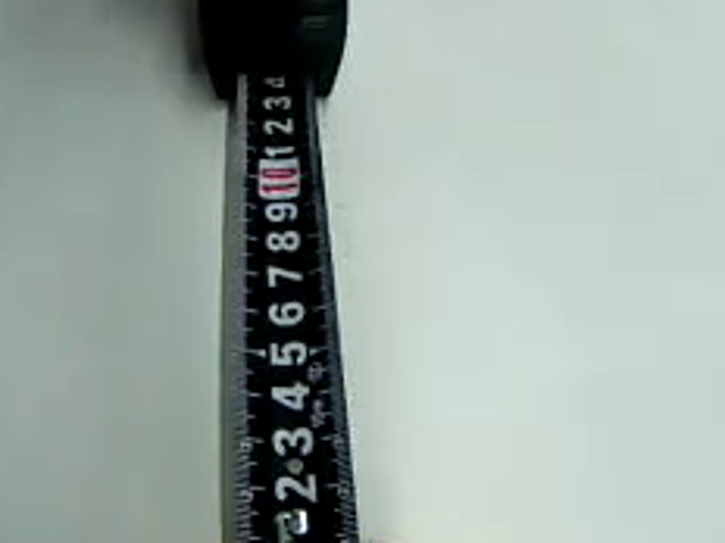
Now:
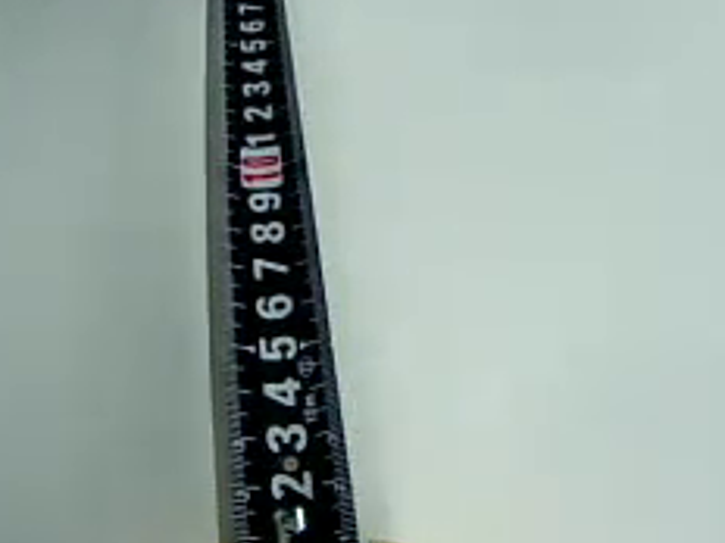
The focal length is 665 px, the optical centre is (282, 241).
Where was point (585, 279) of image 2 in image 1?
out of view
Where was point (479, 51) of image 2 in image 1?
[559, 258]
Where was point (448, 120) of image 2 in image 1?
[518, 368]
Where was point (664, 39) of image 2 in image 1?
out of view
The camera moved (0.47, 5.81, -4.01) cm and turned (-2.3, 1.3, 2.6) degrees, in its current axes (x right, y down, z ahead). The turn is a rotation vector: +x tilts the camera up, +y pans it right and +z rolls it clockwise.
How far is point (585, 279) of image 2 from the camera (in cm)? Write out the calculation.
Same point in image 1: out of view, so can't triangulate
Depth ≈ 16.0 cm
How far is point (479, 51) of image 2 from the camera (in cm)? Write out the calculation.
Same point in image 1: (559, 258)
Lens distortion: too large to triangulate
Depth ≈ 20.9 cm
